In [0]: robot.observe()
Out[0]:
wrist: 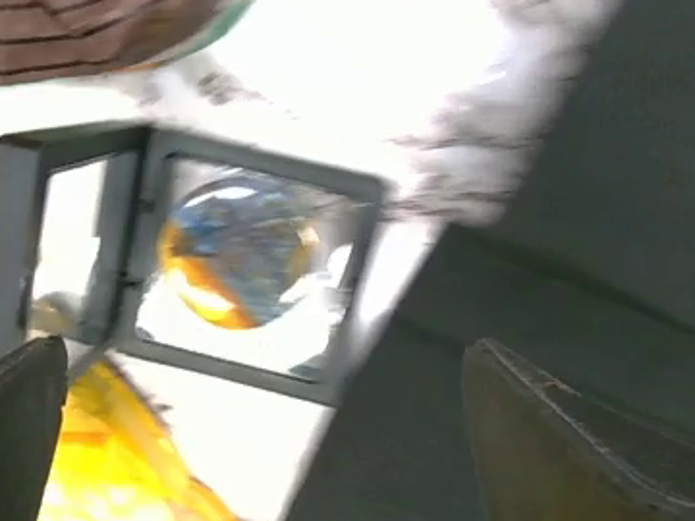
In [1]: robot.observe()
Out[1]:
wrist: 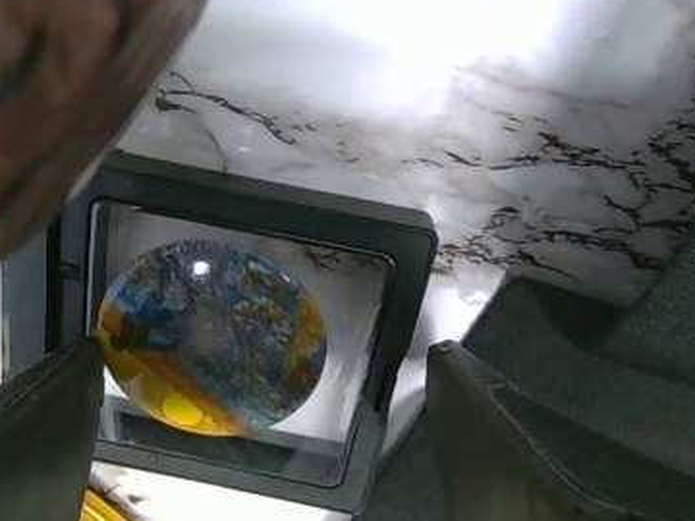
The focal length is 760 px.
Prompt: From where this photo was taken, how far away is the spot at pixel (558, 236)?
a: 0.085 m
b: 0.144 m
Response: b

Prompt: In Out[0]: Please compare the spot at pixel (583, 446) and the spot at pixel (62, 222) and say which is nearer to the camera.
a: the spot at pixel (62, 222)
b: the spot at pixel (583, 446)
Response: b

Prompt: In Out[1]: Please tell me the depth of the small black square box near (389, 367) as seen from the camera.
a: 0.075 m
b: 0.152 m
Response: b

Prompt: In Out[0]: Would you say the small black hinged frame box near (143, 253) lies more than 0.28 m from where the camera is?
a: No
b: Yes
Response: a

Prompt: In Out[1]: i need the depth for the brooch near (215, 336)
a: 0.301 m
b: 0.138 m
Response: b

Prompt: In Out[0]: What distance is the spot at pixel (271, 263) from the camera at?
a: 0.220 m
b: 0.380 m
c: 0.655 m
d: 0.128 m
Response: a

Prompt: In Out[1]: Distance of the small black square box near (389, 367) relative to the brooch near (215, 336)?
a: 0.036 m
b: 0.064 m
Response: a

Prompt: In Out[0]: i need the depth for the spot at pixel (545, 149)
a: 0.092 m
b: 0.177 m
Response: b

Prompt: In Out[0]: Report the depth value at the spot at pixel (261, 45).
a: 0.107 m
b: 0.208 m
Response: b

